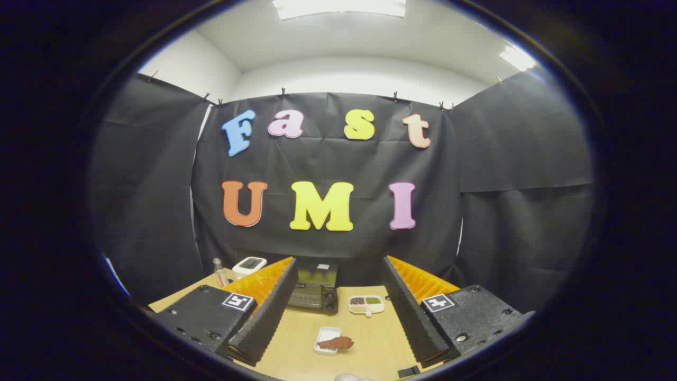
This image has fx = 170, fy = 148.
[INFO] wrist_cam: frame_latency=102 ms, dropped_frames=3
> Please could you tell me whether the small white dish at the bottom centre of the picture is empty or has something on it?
It has a reddish-brown item resting on it.
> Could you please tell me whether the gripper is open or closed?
It is open.
> Could you figure out which of the spot seen at 314,290 and the spot seen at 249,266 is farther away?
the spot seen at 249,266
> Ranking the point at 300,278 and the point at 411,97 by distance from the camera, which comes out farther?
the point at 411,97
> The point at 401,145 and the white divided dish seen at 366,304: which of them is farther from the lens?
the point at 401,145
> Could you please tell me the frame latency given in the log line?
The frame latency is 102 ms.
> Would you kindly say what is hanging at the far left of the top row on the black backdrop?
A blue letter F.
